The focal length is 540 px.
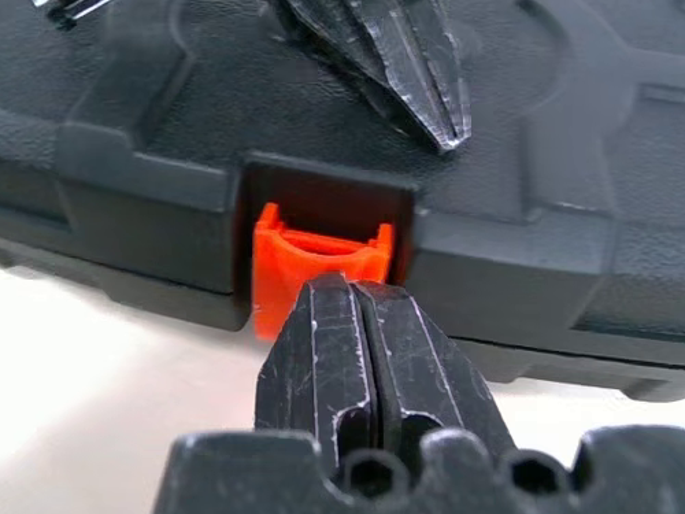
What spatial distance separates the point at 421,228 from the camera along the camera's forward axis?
103 mm

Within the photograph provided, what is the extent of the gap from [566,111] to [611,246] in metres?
0.04

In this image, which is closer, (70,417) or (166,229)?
(166,229)

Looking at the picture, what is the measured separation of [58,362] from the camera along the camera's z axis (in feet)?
0.46

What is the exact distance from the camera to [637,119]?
0.12 metres

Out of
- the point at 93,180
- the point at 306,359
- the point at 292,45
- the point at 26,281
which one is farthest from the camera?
the point at 26,281

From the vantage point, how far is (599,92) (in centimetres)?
12.9

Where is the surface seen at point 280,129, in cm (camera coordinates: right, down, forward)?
(-1.3, -2.6, 11.3)

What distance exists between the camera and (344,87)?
119 millimetres

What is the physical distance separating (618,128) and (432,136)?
1.75 inches

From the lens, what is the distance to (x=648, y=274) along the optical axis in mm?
102

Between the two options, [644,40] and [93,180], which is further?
[644,40]

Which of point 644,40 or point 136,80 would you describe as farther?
point 644,40

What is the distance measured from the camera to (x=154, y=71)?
0.12 m

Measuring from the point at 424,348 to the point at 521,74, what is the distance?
86 mm

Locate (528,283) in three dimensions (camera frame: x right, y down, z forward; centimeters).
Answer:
(3.5, 0.5, 10.5)

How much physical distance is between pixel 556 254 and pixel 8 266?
0.483ft

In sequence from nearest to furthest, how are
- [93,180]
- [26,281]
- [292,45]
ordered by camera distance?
[93,180]
[292,45]
[26,281]

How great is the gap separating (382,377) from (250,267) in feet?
0.21

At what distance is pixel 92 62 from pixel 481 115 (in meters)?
0.09

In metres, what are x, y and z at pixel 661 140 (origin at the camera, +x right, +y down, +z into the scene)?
(0.068, -0.025, 0.121)

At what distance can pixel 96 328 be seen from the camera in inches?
5.81

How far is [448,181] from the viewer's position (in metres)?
0.11
